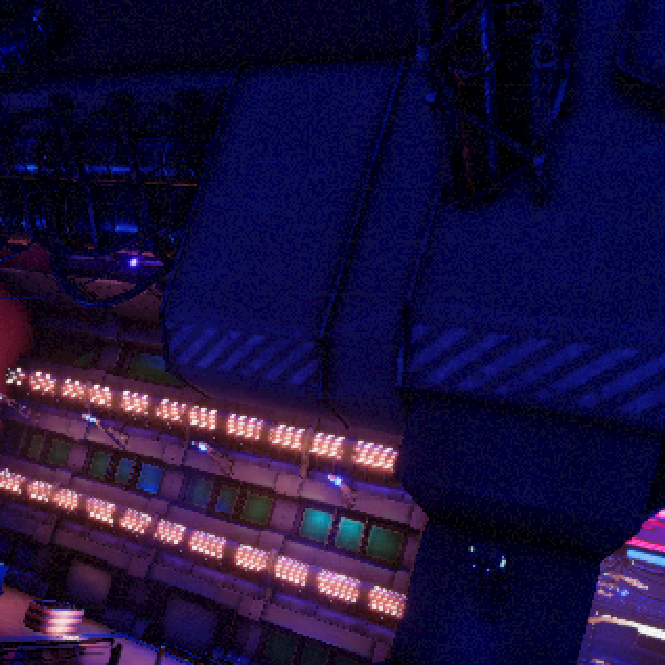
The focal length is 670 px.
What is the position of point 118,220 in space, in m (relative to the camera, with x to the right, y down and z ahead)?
(-4.83, -2.44, 15.06)

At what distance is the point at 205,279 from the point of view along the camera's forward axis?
11.1m

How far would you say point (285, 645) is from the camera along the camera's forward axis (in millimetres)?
22692

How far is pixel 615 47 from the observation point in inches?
357

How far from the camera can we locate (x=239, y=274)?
36.0 feet

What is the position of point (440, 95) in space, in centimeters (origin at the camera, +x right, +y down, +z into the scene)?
(91, -212, 714)

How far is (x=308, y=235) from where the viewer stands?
1091cm

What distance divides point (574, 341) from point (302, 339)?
12.6ft

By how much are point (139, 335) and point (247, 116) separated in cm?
1820

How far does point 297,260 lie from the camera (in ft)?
35.4

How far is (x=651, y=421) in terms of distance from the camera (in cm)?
798

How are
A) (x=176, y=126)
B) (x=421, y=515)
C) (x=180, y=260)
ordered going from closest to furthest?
(x=180, y=260), (x=176, y=126), (x=421, y=515)

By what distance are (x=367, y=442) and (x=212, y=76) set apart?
14.7m

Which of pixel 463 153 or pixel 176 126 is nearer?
pixel 463 153

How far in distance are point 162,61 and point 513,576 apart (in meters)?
10.5

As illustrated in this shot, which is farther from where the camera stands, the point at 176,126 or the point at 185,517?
the point at 185,517

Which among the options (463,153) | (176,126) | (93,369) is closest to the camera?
(463,153)

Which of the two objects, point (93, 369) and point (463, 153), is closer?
point (463, 153)

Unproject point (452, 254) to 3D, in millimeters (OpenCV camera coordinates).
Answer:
(1316, -825, 8574)

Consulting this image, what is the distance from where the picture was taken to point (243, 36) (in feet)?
39.1

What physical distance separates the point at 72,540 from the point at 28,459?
5.02 meters

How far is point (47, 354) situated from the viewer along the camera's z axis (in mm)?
30377

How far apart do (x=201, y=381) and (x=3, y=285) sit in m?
20.5
